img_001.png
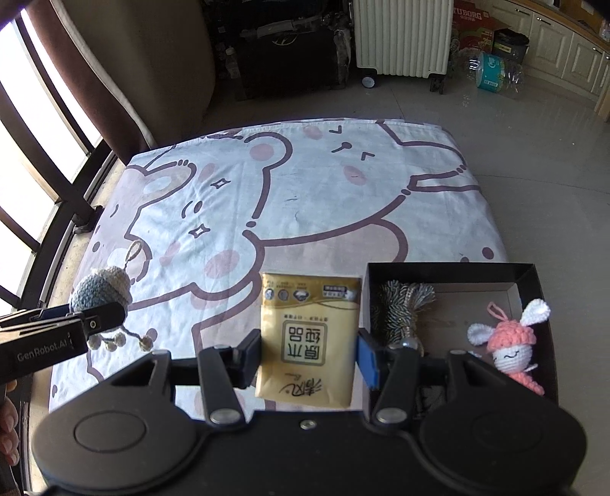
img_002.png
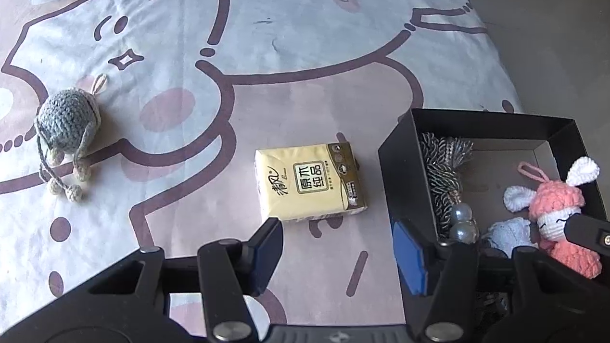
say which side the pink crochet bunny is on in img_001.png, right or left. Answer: right
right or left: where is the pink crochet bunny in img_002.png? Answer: right
